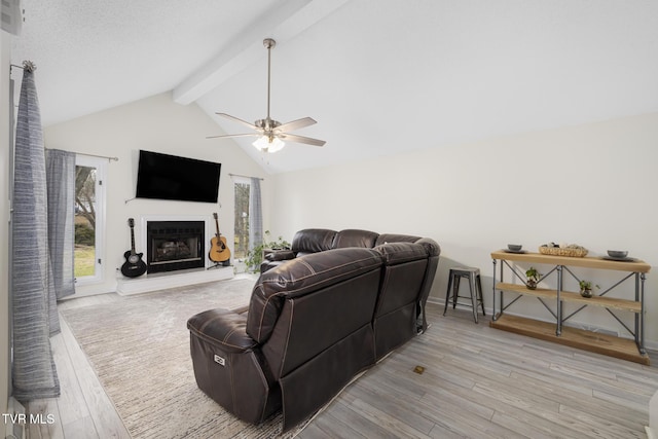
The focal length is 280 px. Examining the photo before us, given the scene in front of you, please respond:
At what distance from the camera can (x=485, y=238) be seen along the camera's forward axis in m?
3.86

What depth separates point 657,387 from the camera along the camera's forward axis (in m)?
2.11

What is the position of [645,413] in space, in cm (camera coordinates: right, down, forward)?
(209, 129, 183)

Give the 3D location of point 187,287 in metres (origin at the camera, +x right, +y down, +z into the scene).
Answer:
(-2.55, 1.22, 4.99)

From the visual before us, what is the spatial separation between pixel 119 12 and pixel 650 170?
5092 millimetres

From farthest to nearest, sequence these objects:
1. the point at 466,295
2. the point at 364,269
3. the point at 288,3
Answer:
the point at 466,295
the point at 288,3
the point at 364,269

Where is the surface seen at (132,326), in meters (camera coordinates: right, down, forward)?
(-2.27, 1.23, 3.19)

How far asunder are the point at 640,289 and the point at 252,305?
12.6ft

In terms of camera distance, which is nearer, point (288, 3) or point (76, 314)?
point (288, 3)

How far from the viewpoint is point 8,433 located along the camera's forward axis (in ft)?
4.69

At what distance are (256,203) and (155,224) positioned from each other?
84.9 inches

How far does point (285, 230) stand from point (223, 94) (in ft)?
10.3

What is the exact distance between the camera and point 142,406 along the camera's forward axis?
1.85 m

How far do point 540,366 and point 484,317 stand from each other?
128 cm

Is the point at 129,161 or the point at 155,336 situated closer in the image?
the point at 155,336

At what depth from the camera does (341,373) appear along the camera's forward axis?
76.5 inches

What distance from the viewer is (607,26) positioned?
2271 mm

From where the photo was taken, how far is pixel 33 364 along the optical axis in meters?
1.86

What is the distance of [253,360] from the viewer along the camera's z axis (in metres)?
1.51

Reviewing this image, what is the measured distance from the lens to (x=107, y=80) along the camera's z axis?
3248 mm

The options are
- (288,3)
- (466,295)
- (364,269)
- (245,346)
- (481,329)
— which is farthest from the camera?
(466,295)

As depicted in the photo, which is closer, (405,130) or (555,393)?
(555,393)

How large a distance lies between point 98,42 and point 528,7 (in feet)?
12.0
